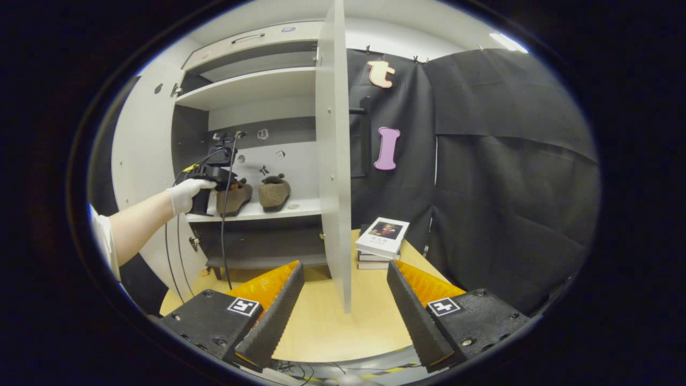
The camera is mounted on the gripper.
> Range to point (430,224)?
46.6 inches.
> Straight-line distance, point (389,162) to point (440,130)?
17.8 inches.
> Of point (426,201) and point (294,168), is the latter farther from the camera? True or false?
False.
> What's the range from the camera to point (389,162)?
39.5 inches.
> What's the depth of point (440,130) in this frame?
35.9 inches.
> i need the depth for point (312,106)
24.2 inches.
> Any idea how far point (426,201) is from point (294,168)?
36.1 inches.
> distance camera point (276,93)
19.5 inches.
